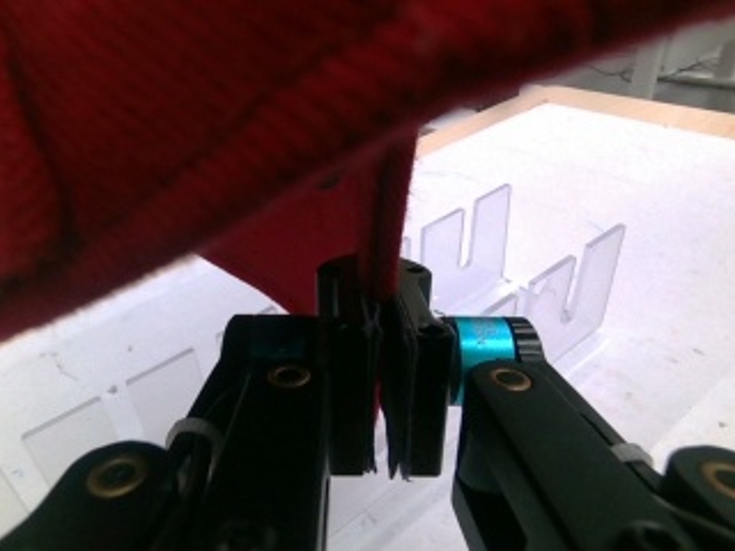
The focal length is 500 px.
Of the point at (230,265) and the point at (274,455), the one sitting further away is the point at (230,265).
From the point at (230,265) to the point at (5,166) it is 4.3 in.
The z-distance from the camera to the point at (187,340) is 11.7 in.
The distance from the camera to the point at (161,219) comes out to 2.3 in.
The z-distance from the camera to the point at (5,166) is 2.3 in.
